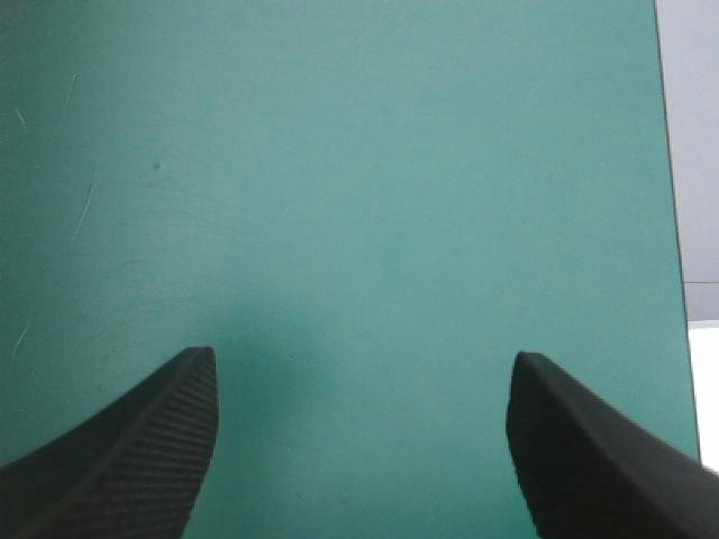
[request] Compute the distance along the gripper's forward axis from the finger tips to the teal-green cover located at (x=373, y=199). (Unit: centimeters) Tell me briefly.
[reply] 22.8 centimetres in the pointing direction.
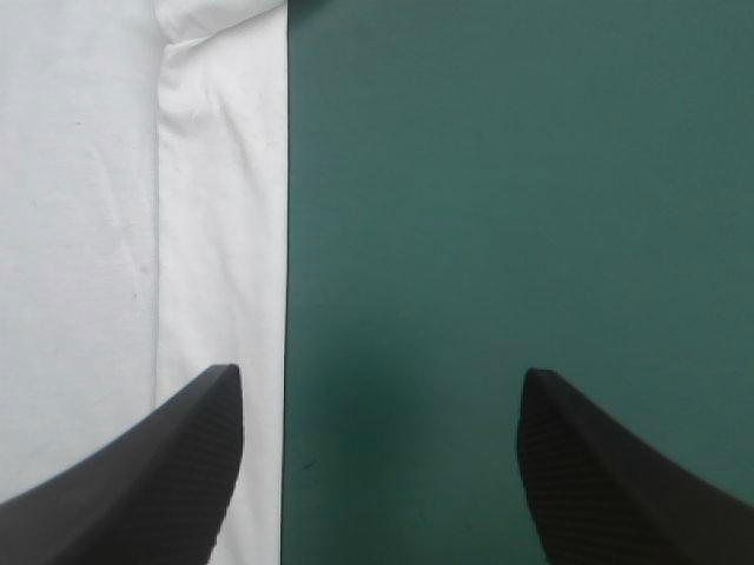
[request] Compute the distance along the gripper's forward axis from the finger tips to the teal-green cover located at (x=522, y=175). (Unit: centimeters) Tell me briefly.
[reply] 23.1 centimetres in the pointing direction.
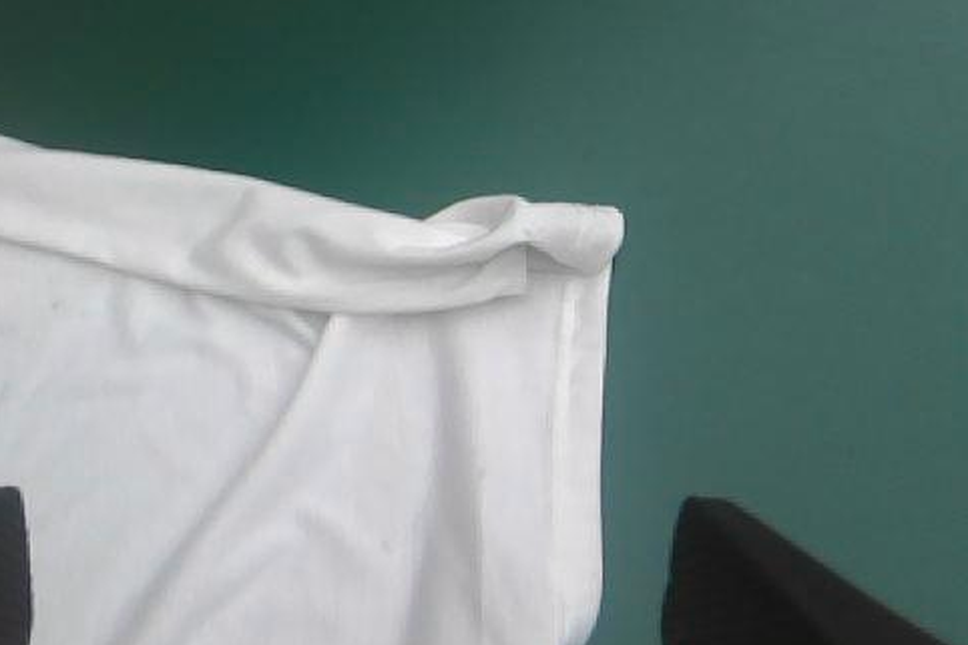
[request] Compute the distance along the gripper's forward axis from the finger tips to the cloth located at (x=290, y=422). (Unit: centimeters) Tell me briefly.
[reply] 26.6 centimetres in the pointing direction.
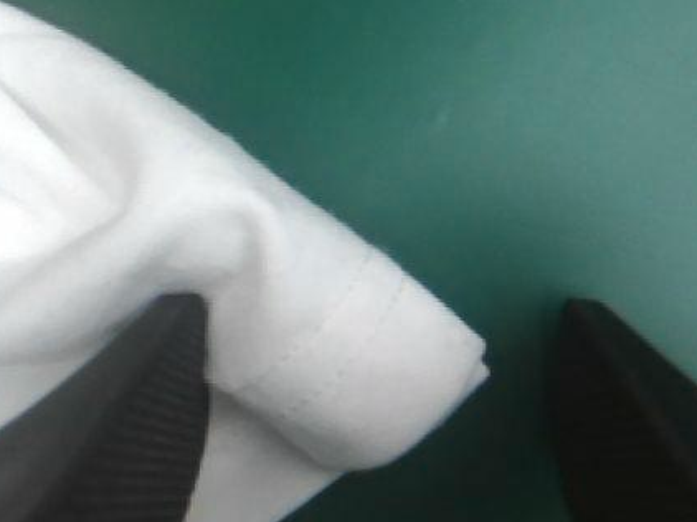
[request] Compute the distance along the gripper's forward axis from the finger tips to the cloth located at (x=35, y=192). (Unit: centimeters) Tell me briefly.
[reply] 0.9 centimetres in the pointing direction.
